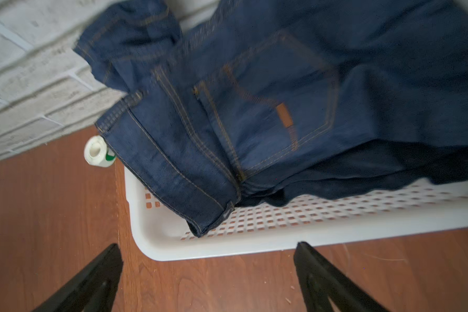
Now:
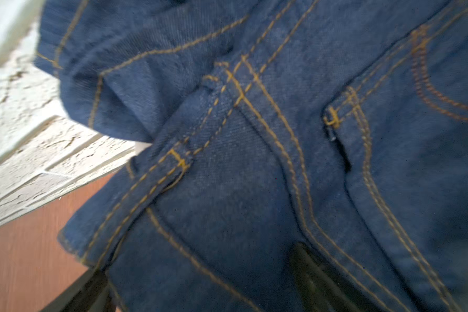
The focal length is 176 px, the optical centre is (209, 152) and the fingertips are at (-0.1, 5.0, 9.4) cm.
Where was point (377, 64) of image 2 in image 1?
[212, 74]
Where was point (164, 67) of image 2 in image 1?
[136, 63]
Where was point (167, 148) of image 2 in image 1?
[136, 93]
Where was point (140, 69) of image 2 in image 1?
[127, 62]
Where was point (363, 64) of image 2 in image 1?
[207, 73]
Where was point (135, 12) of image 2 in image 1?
[127, 40]
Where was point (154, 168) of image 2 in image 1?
[130, 98]
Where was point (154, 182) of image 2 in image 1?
[130, 103]
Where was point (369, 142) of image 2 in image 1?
[212, 102]
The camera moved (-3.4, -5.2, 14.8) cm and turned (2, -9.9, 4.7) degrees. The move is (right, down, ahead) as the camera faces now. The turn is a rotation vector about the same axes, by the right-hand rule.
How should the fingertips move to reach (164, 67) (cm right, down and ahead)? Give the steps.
In image 1: (136, 63)
Lens distortion: small, but non-square pixels can throw off triangulation
Depth ~ 8.6 cm
Right of the camera ~ -2.2 cm
Down from the camera ~ -3.9 cm
Offset = (right, down, depth) - fingertips = (-2.2, -3.9, 8.6) - (-0.1, 5.0, 9.4) = (-2.1, -8.9, -0.8) cm
Between the fingers? no
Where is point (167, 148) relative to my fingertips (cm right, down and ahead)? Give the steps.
In image 1: (136, 93)
Lens distortion: small, but non-square pixels can throw off triangulation
Depth ~ 7.7 cm
Right of the camera = (x - centre x) * depth / focal length = (167 - 209) * 7.7 / 176 = -1.8 cm
Down from the camera = (y - centre y) * depth / focal length = (148 - 152) * 7.7 / 176 = -0.2 cm
Offset = (right, down, depth) - fingertips = (-1.8, -0.2, 7.7) - (-0.1, 5.0, 9.4) = (-1.7, -5.2, -1.7) cm
Between the fingers? no
